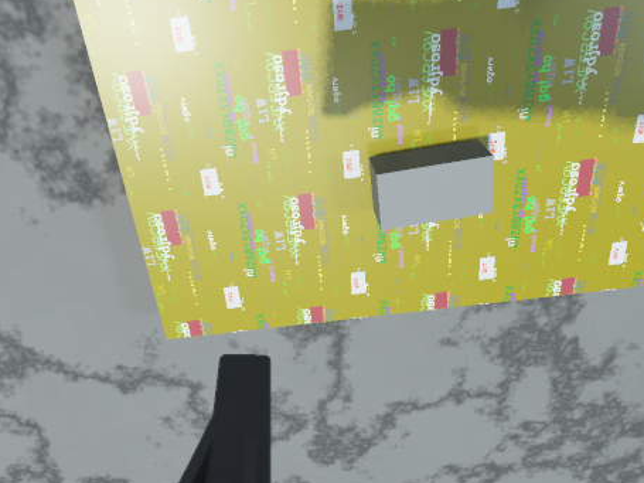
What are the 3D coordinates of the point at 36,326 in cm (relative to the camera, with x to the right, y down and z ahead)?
(-13.3, 3.9, 25.9)

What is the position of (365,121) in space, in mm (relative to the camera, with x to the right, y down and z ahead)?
(15, -42, 206)

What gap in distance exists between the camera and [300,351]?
28.1 cm

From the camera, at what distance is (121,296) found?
0.255 m

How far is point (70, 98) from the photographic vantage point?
21.1 cm

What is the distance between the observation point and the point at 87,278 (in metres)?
0.249

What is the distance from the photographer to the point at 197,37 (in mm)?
186

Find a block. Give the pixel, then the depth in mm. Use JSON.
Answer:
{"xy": [432, 184], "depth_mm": 203}

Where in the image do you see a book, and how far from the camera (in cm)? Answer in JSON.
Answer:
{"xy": [408, 60], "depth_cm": 19.7}

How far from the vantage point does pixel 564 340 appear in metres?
0.292

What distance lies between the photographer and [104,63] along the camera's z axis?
0.187 m

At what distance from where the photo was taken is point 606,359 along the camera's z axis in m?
0.301
